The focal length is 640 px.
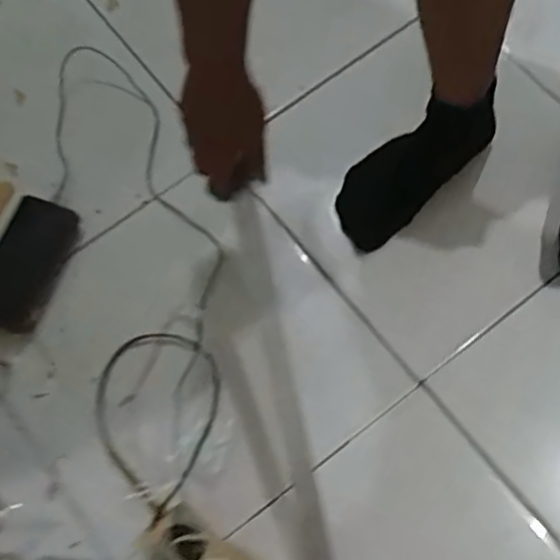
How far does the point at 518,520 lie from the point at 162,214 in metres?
0.584

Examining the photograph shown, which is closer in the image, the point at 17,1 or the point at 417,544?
the point at 417,544

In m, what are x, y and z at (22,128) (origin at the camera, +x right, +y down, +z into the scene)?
(-0.348, -0.199, 0.910)

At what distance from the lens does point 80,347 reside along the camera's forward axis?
78.9 centimetres

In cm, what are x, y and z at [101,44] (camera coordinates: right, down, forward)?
(-24.9, -32.3, 95.3)

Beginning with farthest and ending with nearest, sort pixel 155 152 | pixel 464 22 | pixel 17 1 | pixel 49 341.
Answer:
pixel 17 1
pixel 155 152
pixel 49 341
pixel 464 22

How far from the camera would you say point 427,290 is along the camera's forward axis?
2.616 feet

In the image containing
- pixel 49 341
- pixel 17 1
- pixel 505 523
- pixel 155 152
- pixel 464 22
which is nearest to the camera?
pixel 464 22

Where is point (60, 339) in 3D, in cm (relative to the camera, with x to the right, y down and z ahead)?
(-26.9, 7.7, 78.9)

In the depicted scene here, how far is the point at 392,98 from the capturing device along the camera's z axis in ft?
2.803

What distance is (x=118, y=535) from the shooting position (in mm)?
690

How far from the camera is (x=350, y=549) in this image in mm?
672

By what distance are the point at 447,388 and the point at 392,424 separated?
0.099 metres

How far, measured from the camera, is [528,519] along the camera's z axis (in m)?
0.708

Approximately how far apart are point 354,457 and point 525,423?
9.33 inches

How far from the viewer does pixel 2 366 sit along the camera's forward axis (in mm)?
770

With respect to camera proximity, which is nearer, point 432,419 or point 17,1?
point 432,419

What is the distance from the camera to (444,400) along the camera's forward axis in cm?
77.8

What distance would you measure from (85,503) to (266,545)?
0.215 m

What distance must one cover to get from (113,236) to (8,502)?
0.347m

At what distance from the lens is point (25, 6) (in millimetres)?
979

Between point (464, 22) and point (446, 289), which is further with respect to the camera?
point (446, 289)

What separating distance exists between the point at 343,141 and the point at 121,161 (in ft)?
0.946
